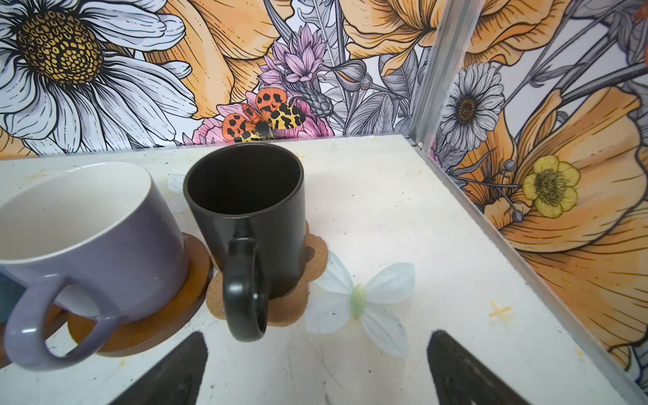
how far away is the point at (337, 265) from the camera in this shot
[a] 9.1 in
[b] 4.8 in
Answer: a
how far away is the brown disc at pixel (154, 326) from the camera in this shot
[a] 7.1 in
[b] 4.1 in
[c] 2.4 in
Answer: a
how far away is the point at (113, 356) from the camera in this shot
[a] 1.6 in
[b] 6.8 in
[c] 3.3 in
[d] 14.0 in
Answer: b
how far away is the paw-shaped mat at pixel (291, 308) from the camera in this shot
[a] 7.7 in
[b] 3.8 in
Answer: a
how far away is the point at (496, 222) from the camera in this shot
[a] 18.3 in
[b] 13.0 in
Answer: b
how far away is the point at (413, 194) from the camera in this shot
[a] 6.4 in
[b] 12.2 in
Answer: b
